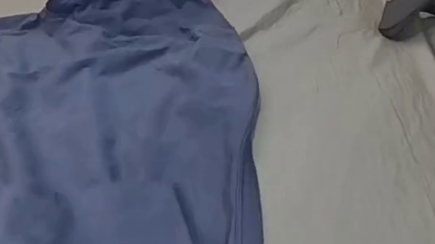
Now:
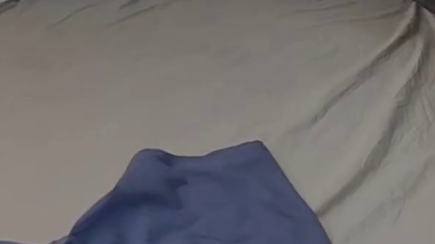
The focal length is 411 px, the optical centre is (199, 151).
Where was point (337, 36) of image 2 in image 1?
out of view
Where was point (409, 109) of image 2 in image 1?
out of view
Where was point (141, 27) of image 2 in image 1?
out of view
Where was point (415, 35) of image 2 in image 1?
out of view
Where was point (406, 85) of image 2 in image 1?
out of view
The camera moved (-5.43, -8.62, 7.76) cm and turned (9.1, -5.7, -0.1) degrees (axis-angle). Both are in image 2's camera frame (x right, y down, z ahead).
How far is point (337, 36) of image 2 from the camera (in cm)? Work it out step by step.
Same point in image 1: out of view, so can't triangulate
Estimated depth ≈ 73.0 cm
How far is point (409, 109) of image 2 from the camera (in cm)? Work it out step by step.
Same point in image 1: out of view, so can't triangulate
Estimated depth ≈ 48.2 cm
